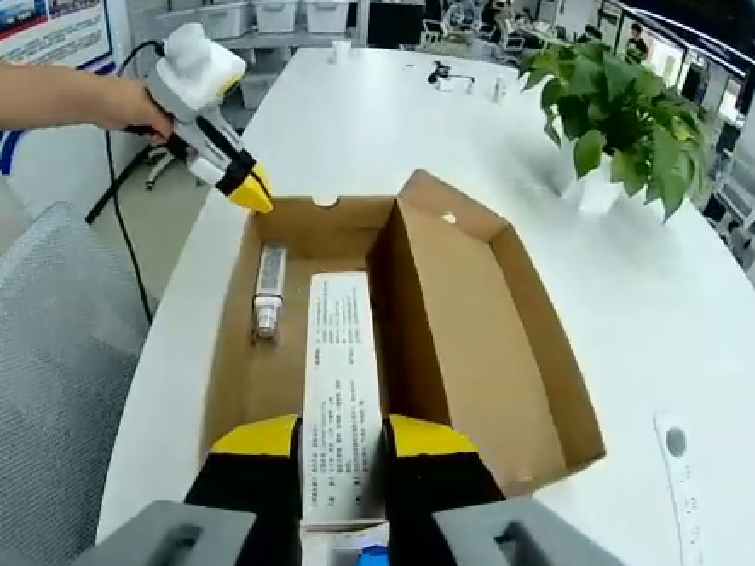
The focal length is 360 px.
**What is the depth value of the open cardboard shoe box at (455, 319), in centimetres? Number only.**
28.5

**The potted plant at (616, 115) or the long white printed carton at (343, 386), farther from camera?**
potted plant

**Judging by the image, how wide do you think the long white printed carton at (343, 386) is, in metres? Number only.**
0.026

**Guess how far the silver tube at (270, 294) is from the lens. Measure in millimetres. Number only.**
351

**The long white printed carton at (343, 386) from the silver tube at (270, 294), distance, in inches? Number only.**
9.5

